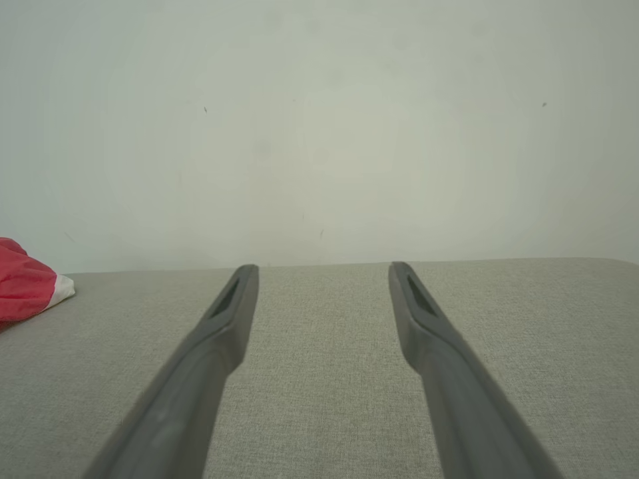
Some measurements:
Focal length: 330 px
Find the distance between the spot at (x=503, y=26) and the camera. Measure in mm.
The spot at (x=503, y=26) has a depth from the camera of 514 millimetres.
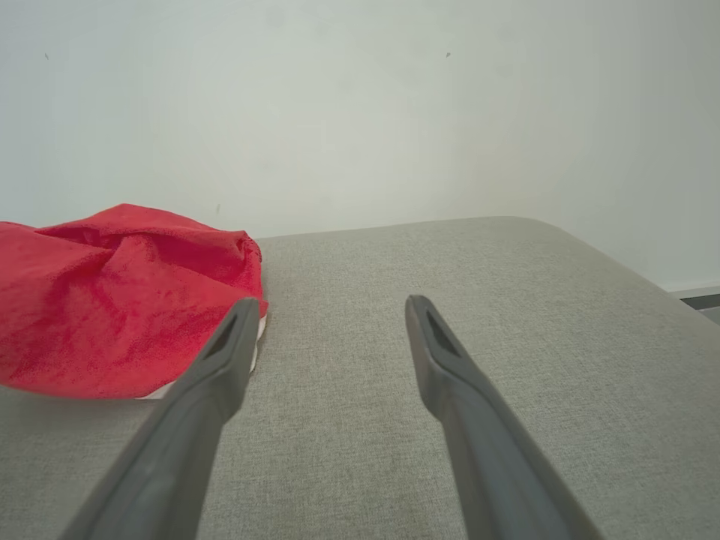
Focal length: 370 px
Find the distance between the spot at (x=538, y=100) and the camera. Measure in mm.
The spot at (x=538, y=100) has a depth from the camera of 635 millimetres.
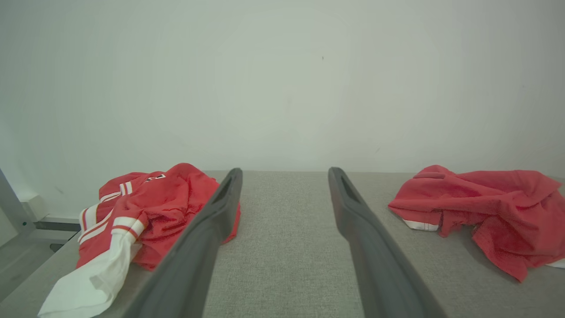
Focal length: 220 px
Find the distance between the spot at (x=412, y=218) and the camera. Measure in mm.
The spot at (x=412, y=218) has a depth from the camera of 309 millimetres.
